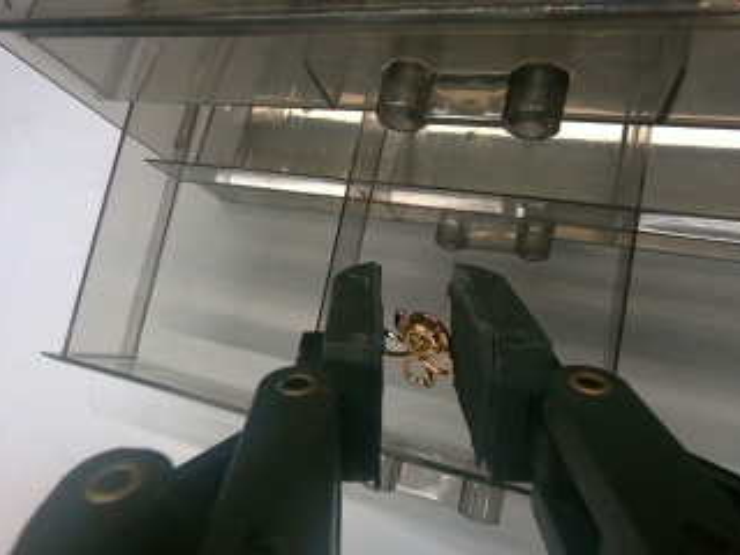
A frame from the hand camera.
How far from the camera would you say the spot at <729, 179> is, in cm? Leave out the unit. 15.5
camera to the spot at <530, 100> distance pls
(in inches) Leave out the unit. 3.5
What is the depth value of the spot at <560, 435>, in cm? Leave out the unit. 6.5
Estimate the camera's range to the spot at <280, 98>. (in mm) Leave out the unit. 124
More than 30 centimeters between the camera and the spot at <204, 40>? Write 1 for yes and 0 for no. 0
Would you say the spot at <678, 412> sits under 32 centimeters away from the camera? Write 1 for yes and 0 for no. 1
